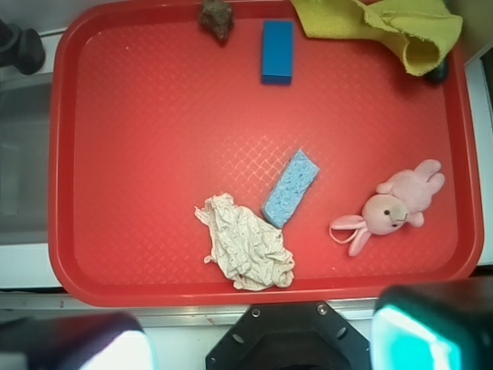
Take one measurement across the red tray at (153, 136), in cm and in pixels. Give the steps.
Real size ≈ 41.4 cm
Opposite edges: (50, 153), (475, 153)
Size in pixels = 475 − 50 = 425 px
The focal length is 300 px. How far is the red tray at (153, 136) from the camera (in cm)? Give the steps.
Distance from the camera = focal length × real size ÷ size in pixels = 300 × 41.4 ÷ 425 = 29.2 cm
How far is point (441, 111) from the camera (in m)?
0.299
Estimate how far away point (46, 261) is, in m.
0.296
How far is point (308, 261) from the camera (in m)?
0.291
